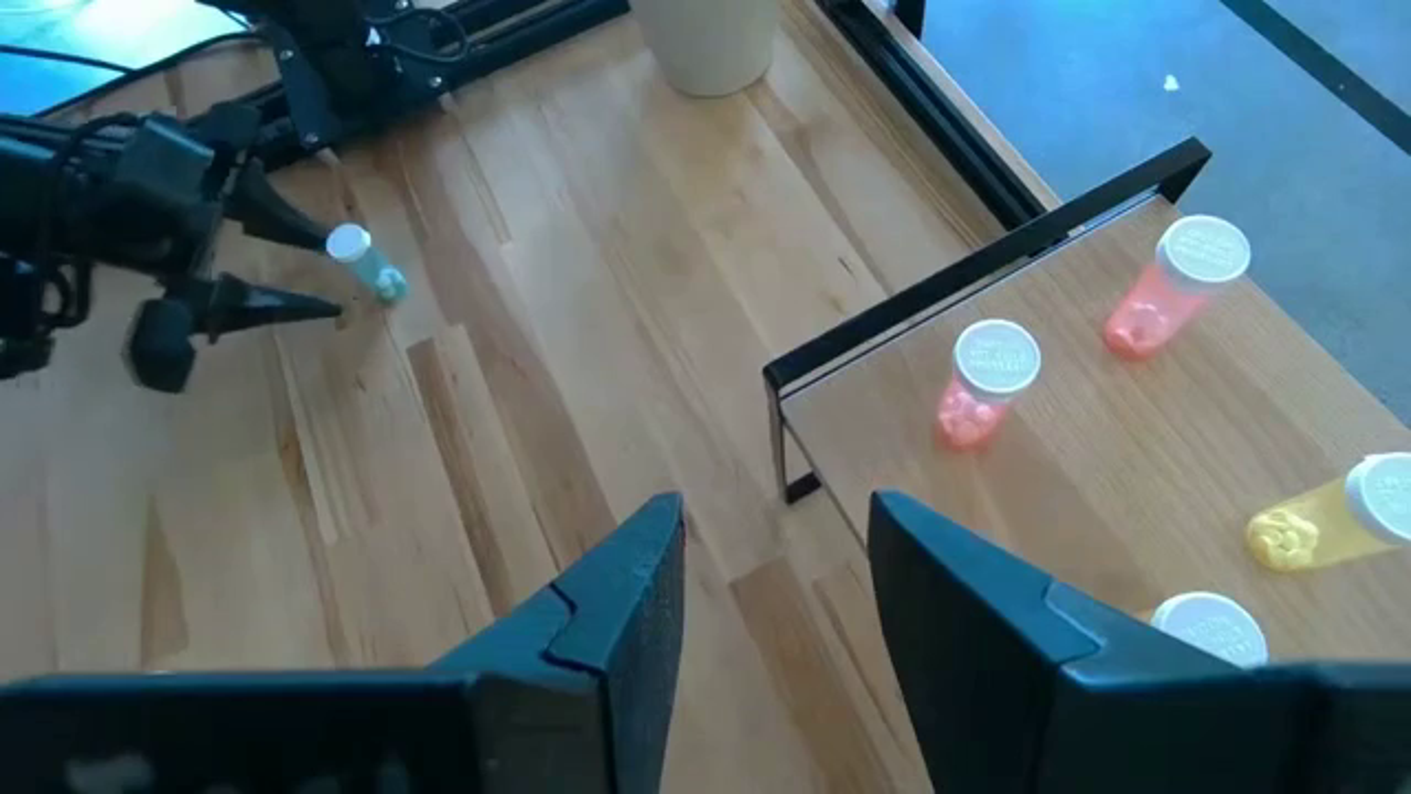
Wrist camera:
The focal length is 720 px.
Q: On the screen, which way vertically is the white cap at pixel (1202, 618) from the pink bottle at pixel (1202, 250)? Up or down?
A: down
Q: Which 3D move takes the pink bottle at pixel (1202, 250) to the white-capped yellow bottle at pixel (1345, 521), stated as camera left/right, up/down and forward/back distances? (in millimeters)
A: 26 millimetres right / 86 millimetres down / 25 millimetres back
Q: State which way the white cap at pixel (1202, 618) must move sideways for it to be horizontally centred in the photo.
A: left
